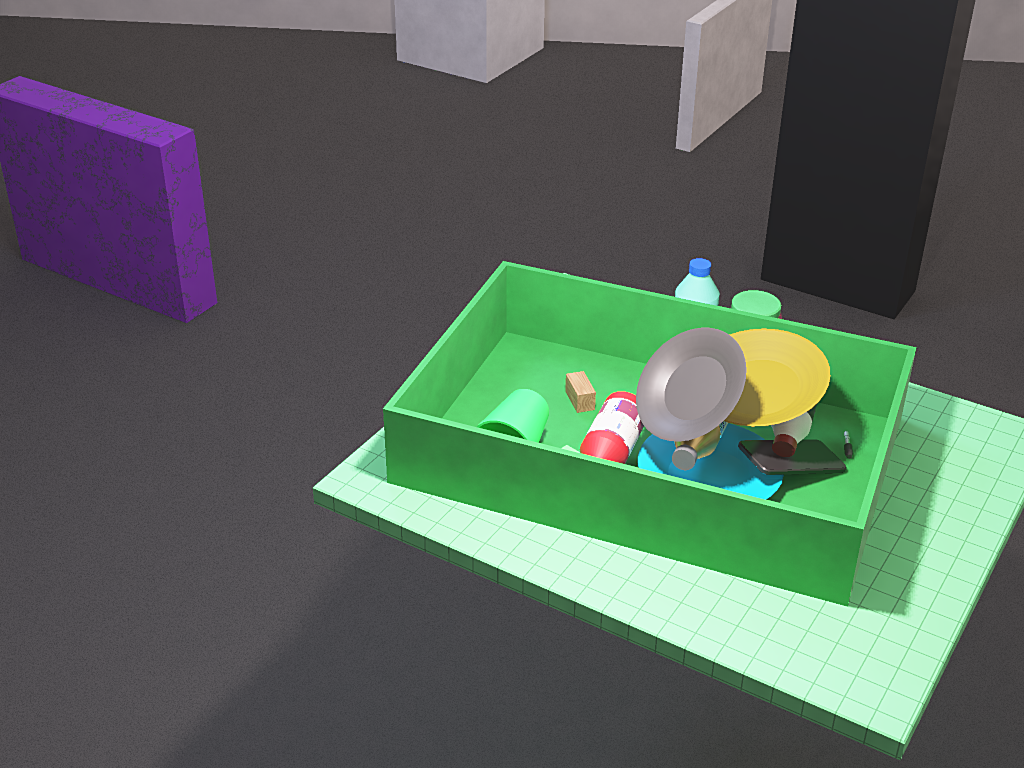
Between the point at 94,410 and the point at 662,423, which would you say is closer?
the point at 662,423

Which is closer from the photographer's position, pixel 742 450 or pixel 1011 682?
pixel 742 450

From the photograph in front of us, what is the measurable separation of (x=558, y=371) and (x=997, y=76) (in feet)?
11.237

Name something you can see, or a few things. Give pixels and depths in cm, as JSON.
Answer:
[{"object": "phone", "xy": [799, 463], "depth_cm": 178.2}]

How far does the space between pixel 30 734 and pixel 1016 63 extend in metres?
4.058

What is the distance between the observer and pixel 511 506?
1.732 metres

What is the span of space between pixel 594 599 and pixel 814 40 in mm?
2044

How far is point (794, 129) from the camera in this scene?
339.2 cm

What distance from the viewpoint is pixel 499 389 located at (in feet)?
6.440

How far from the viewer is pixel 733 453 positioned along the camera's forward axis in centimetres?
183.7

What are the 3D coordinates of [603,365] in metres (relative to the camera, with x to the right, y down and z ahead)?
(0.134, -0.027, 2.015)

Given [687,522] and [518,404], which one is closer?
[687,522]

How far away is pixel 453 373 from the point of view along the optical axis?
1.909 m

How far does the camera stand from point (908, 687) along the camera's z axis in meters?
1.511

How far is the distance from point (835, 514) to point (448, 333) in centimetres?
56.3

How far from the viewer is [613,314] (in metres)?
1.994

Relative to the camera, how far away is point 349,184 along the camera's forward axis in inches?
161.46

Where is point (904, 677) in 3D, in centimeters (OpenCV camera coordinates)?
(43.5, 32.5, 152.3)
